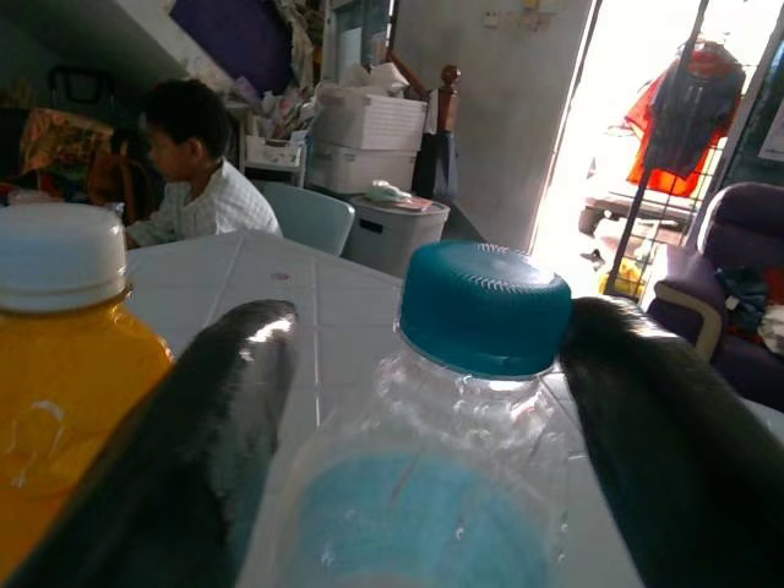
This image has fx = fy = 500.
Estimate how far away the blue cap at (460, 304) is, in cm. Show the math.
Real span ≈ 3.0 cm
Opposite edges: (404, 291), (565, 329)
Span in the image = √((565 − 404)² + (329 − 291)²) = 165 px
Depth = focal length × real span / span in the image = 500 × 3.0 / 165 = 9.1 cm
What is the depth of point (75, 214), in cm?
13.4
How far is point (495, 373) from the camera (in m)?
0.086
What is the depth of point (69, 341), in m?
0.127
